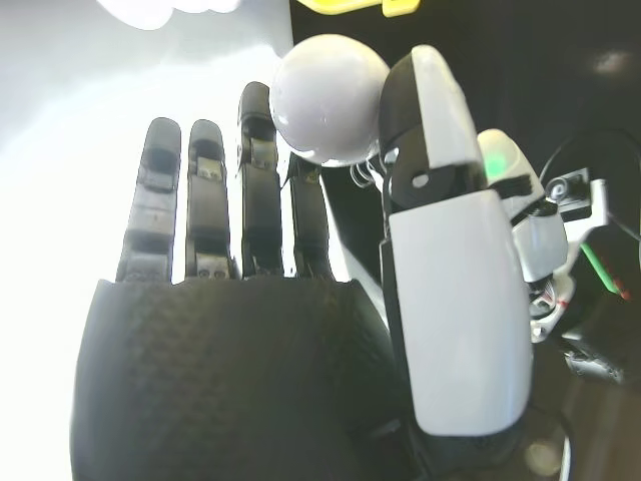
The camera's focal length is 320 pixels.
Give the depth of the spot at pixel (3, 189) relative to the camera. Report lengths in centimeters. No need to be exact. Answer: about 28 cm
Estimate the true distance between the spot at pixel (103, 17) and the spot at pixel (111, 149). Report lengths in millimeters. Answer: about 125 mm
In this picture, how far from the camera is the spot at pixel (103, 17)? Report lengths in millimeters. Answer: about 290 mm
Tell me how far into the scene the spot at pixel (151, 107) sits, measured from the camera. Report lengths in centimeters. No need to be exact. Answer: about 34 cm
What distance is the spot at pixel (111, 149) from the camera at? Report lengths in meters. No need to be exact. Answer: about 0.33 m
